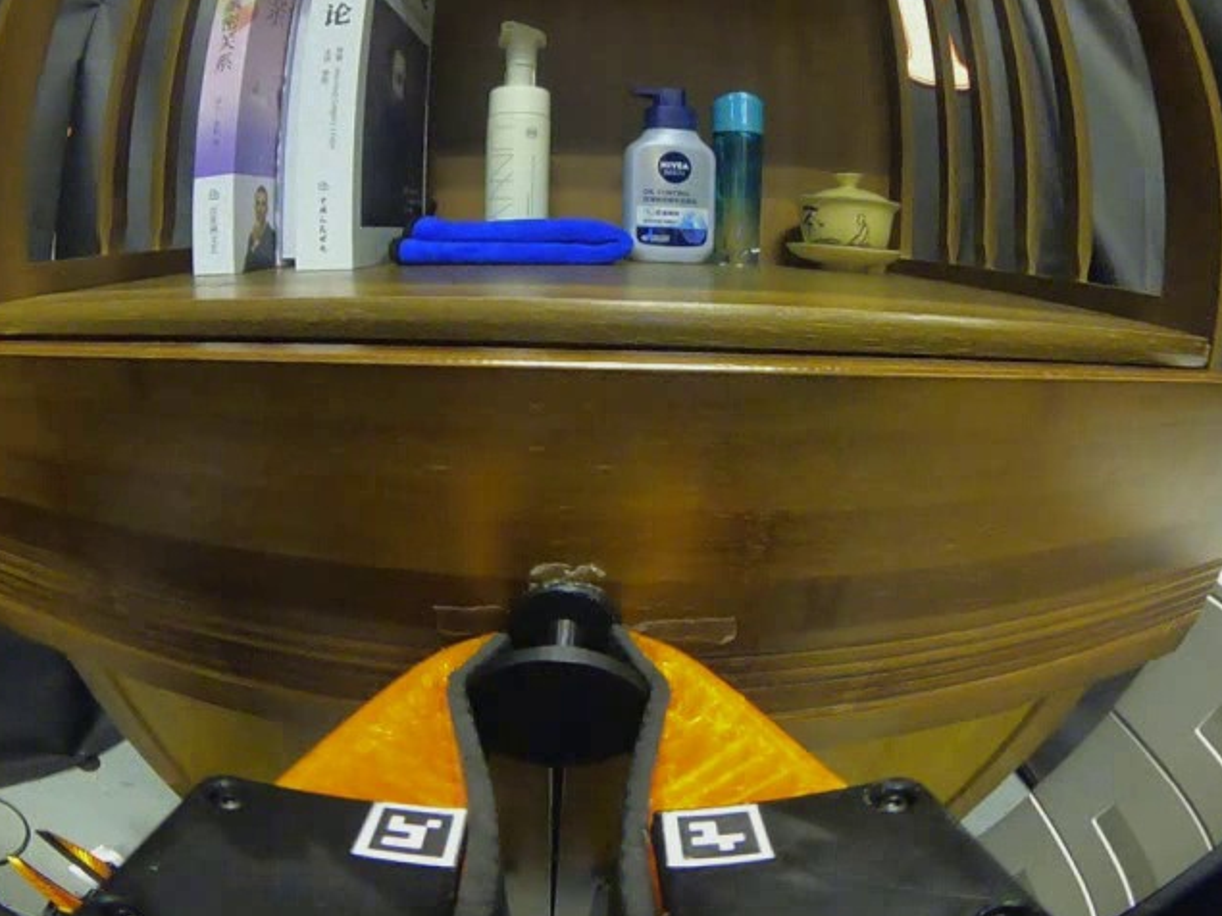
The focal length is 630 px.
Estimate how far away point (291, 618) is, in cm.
17.2
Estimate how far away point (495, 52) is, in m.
0.454
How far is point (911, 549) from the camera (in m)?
0.161
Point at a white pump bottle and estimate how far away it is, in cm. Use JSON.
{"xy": [522, 101], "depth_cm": 37.5}
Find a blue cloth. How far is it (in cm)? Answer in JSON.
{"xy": [522, 239], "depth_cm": 34.8}
